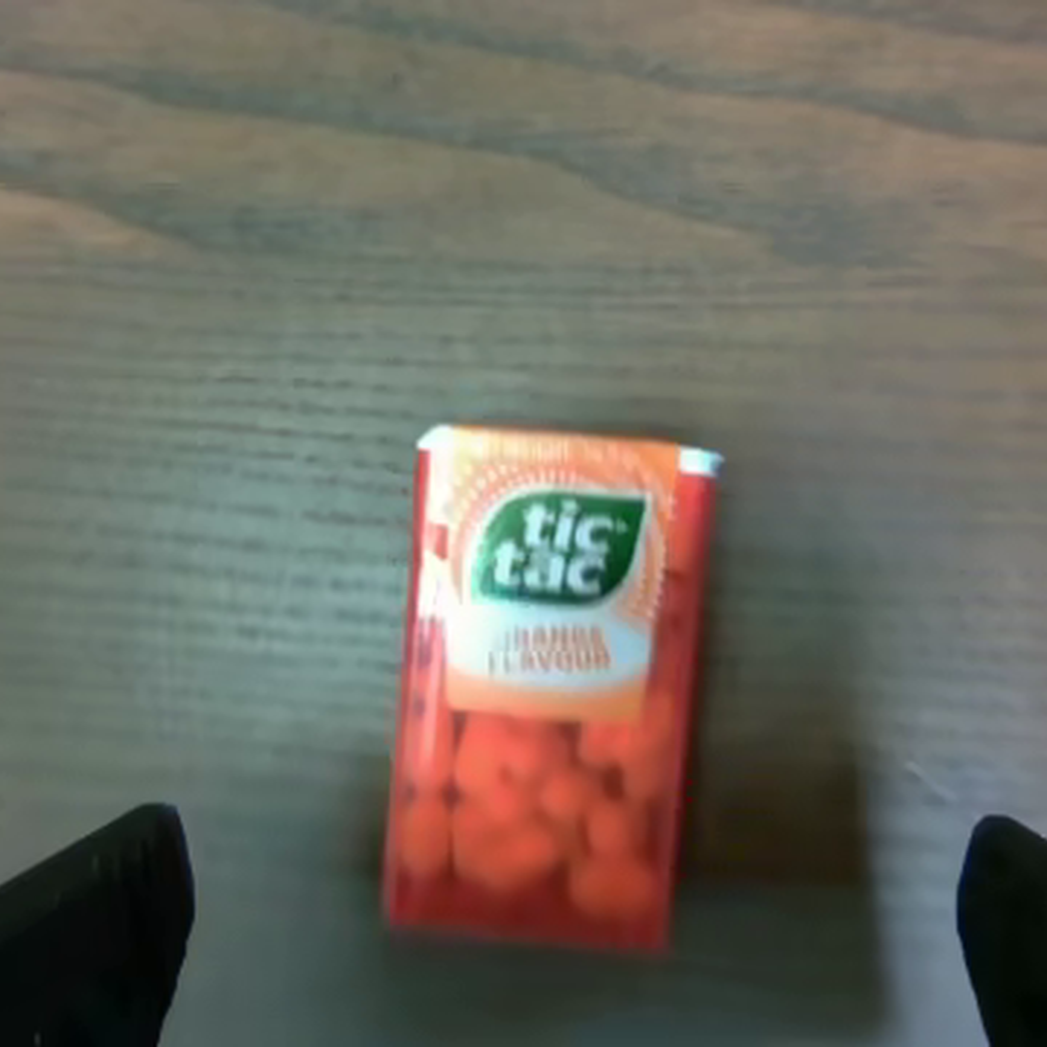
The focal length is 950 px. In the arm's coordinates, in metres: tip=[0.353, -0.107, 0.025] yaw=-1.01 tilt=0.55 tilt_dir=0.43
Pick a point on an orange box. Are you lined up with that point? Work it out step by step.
Orange box: pixel (554, 684)
Where the gripper would land: (556, 840)
Error right in the image ~ 0.000 m
Error up in the image ~ 0.018 m
Image right, in the arm's axes = (cos(yaw), sin(yaw)) = (cos(-1.01), sin(-1.01)) = (0.532, -0.847)
Image up, in the arm's axes = (-sin(yaw), cos(yaw)) = (0.847, 0.532)
Move = error right * image right + error up * image up = 0.000 * (0.532, -0.847) + 0.018 * (0.847, 0.532) = (0.015, 0.010) m
Target = tip + move = (0.353, -0.107) + (0.015, 0.010) = (0.368, -0.097) m
Distance to move = sqrt(0.015**2 + 0.010**2) = 0.018 m
Lined up (within 0.02 m)? 0.018 < 0.02, so yes
